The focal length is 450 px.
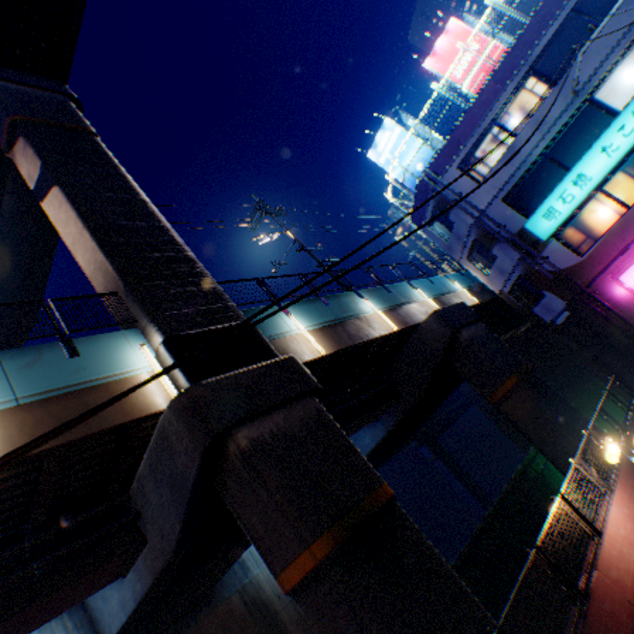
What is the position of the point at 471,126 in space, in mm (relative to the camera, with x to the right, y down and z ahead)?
(8004, -9971, 23396)

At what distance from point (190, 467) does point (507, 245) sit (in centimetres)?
1909

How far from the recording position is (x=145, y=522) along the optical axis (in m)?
11.6

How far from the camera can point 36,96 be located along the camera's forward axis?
16976 millimetres

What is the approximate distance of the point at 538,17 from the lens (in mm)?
20889

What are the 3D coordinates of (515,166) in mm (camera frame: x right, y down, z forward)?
(9767, -7524, 22441)

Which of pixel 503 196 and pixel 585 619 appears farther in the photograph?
pixel 503 196

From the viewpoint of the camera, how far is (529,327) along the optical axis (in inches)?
1943

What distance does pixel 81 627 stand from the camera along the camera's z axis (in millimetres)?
14068

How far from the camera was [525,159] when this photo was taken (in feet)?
72.6

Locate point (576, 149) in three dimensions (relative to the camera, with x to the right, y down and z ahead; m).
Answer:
(12.13, -7.94, 21.40)

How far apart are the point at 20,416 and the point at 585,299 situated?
22.3 metres

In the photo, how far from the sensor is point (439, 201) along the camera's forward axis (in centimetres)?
2501

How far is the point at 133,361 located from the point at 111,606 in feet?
25.9

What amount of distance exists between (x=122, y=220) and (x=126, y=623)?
11886 millimetres

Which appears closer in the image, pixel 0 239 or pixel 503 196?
pixel 0 239

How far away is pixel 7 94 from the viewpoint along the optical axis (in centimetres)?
1602

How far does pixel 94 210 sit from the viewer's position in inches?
533

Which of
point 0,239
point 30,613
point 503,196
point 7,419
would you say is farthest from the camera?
point 503,196

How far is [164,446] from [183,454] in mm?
701

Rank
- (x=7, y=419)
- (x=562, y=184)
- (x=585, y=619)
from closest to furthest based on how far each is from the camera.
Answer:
(x=7, y=419) < (x=585, y=619) < (x=562, y=184)

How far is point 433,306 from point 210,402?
15.8 m
